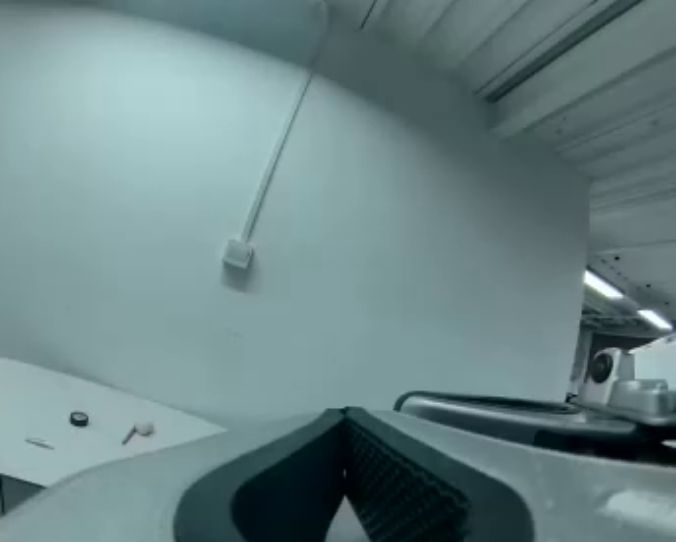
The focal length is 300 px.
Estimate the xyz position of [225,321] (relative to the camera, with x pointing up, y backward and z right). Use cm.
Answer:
(-17.5, -99.8, -39.4)

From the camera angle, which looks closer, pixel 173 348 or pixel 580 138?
pixel 173 348

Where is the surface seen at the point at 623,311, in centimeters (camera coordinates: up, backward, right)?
(-52.1, -277.2, 353.6)

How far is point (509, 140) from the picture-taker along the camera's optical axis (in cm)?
149.1

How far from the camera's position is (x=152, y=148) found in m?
0.967

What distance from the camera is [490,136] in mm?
1441

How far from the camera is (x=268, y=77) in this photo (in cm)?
111.4

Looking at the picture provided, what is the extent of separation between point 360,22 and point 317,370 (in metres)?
1.668

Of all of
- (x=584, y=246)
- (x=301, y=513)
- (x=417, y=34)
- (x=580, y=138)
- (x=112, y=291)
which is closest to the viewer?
(x=301, y=513)

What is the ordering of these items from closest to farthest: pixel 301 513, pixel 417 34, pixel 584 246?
pixel 301 513 → pixel 417 34 → pixel 584 246

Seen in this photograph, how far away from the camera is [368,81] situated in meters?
1.245

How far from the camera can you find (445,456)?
69 mm

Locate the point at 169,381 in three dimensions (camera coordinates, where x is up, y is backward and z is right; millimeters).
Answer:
(-384, -924, -582)

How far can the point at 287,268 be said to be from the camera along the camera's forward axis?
1.075 metres

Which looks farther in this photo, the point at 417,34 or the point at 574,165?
the point at 574,165

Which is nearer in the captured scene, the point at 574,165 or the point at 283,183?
the point at 283,183

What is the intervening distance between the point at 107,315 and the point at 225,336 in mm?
426

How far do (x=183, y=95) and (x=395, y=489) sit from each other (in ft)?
4.485

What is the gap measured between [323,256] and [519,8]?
4.750ft

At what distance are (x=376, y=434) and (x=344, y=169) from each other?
118.1 cm

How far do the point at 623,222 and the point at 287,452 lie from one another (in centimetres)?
314.6

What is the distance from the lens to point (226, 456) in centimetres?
7.0

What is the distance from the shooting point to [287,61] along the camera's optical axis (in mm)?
1144
